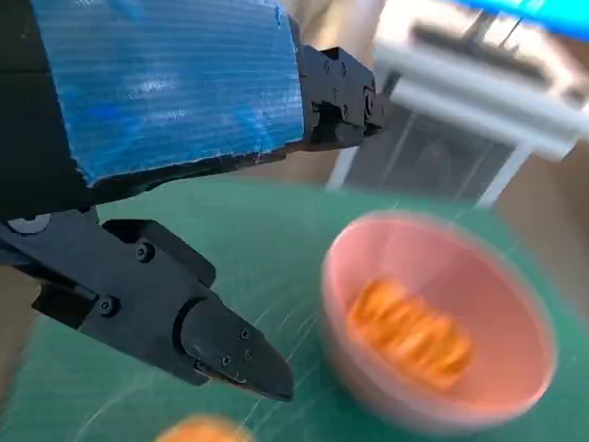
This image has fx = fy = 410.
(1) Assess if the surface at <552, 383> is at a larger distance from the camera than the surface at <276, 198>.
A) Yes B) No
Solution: B)
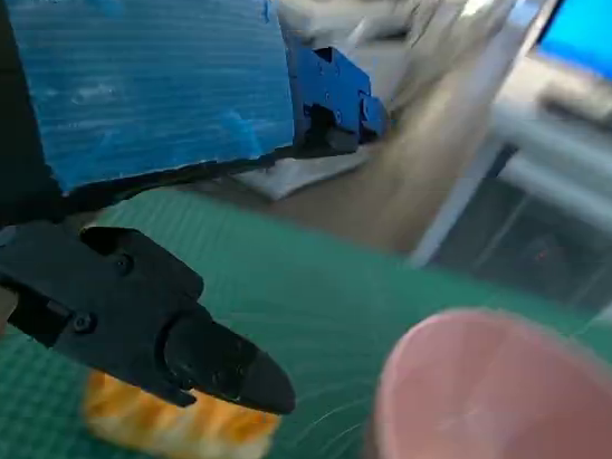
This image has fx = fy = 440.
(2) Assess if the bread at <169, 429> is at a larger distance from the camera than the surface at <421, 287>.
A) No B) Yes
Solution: A)
